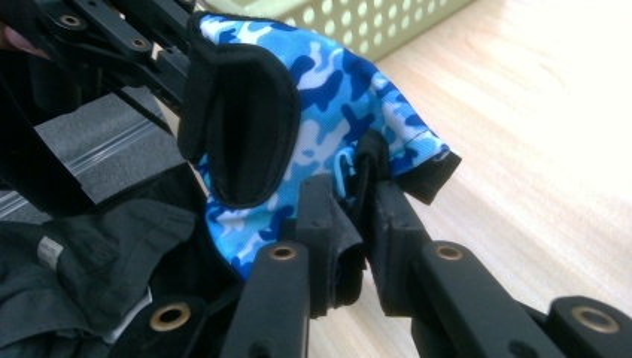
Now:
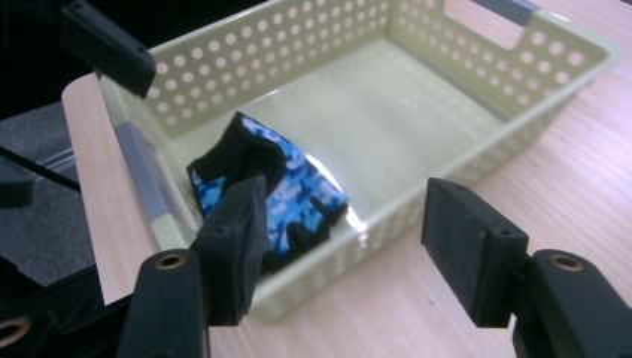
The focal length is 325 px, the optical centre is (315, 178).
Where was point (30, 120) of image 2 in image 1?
[68, 124]
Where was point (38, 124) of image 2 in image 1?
[75, 127]
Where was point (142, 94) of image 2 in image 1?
moved
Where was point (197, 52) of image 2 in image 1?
out of view
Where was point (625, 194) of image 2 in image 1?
out of view
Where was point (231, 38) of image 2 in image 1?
out of view
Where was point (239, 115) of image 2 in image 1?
out of view
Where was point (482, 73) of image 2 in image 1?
out of view
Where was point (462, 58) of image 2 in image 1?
out of view
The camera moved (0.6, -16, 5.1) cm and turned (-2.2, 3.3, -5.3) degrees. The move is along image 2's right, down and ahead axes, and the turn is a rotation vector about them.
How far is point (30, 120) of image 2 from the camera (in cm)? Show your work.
Same point in image 1: (68, 124)
Lens distortion: small
Without the rotation = (68, 124) rotated by (2.2, -3.3, 5.3) degrees = (42, 83)
Shift in y = 83 − 120 = -37 px
Pixels from centre = 83 − 178 = -95 px
Depth = (focal length × move down − pixels from centre × move ahead) / shift = (325 × (-16) − (-95) × 5.1) / (-37) = (-5200 − (-484.5)) / (-37) = -4715.5 / (-37) = 127.4 cm
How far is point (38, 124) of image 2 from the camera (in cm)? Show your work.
Same point in image 1: (75, 127)
Lens distortion: small
Without the rotation = (75, 127) rotated by (2.2, -3.3, 5.3) degrees = (49, 87)
Shift in y = 87 − 124 = -37 px
Pixels from centre = 87 − 178 = -91 px
Depth = (focal length × move down − pixels from centre × move ahead) / shift = (325 × (-16) − (-91) × 5.1) / (-37) = (-5200 − (-464.1)) / (-37) = -4735.9 / (-37) = 128.0 cm
